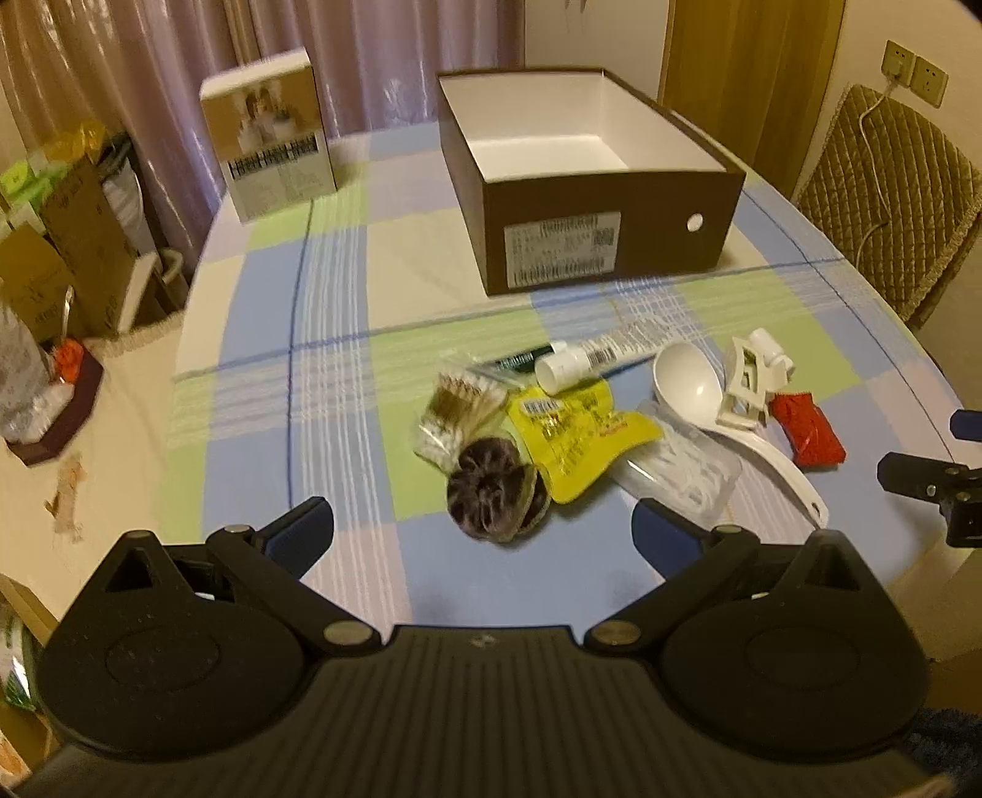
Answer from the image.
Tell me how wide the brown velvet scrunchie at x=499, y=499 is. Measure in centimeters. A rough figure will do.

5

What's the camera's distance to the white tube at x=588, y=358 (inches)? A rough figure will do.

13

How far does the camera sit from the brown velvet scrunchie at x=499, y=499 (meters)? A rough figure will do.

0.25

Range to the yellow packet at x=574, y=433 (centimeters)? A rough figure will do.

28

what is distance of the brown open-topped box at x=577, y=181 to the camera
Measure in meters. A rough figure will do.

0.31

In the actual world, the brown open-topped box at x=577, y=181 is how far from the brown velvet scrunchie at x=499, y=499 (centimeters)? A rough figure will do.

23

